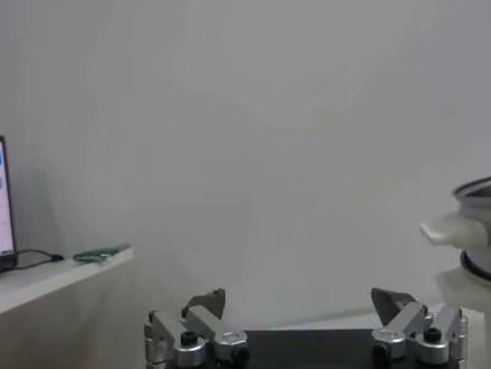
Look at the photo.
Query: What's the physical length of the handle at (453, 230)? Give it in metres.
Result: 0.065m.
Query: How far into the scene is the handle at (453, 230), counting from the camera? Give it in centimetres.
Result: 32.6cm.
